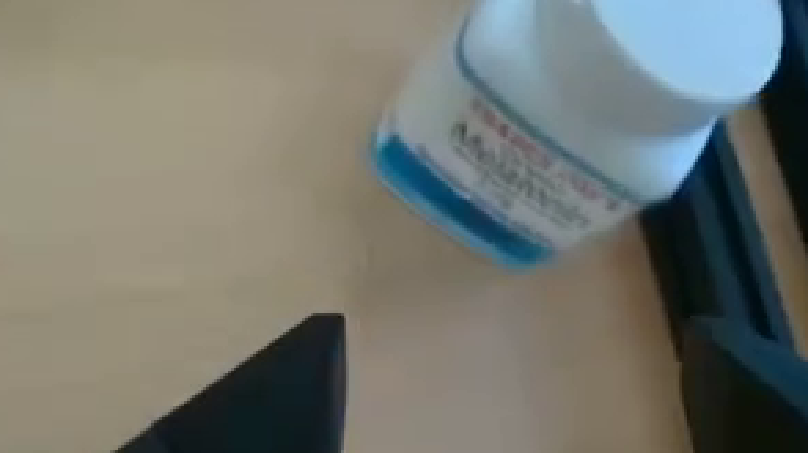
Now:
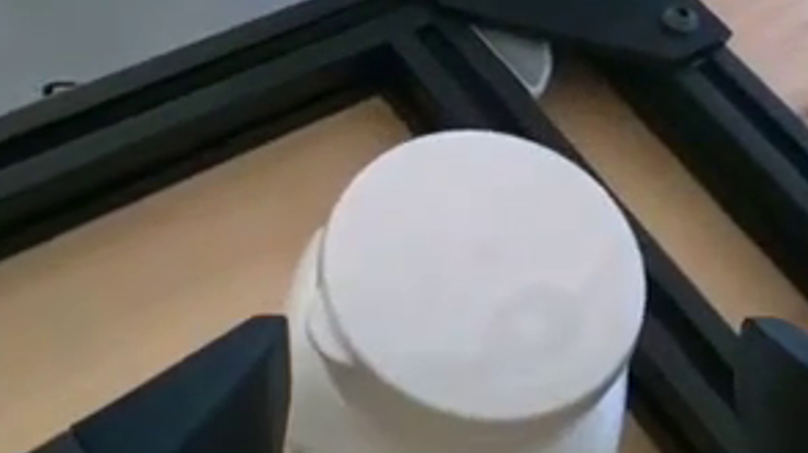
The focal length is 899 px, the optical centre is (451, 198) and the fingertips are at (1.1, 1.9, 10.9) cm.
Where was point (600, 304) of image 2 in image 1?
[748, 61]
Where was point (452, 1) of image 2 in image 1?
out of view
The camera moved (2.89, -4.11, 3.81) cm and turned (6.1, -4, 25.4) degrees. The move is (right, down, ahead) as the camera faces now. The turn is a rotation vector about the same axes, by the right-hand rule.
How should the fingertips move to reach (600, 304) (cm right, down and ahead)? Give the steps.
In image 1: (748, 61)
Lens distortion: small
Without the rotation = (748, 61) rotated by (-6.1, 4, -25.4) degrees = (743, 25)
Parallax in y = 25 − 304 = -279 px
Pixels from centre = 25 − 198 = -173 px
Depth = (focal length × move down − pixels from centre × move ahead) ÷ parallax = (899 × (-4.11) − (-173) × 3.81) ÷ (-279) = (-3694.89 − (-659.13)) ÷ (-279) = -3035.76 ÷ (-279) = 10.9 cm
Right of the camera = (x − centre x) × depth ÷ focal length = (600 − 451) × 10.9 ÷ 899 = 1.8 cm
Down from the camera = (y − centre y) × depth ÷ focal length = (304 − 198) × 10.9 ÷ 899 = 1.3 cm
From the fingertips = (right, down, depth) − fingertips = (1.8, 1.3, 10.9) − (1.1, 1.9, 10.9) = (0.7, -0.6, 0.0) cm
Is that point where the fingertips would close? yes
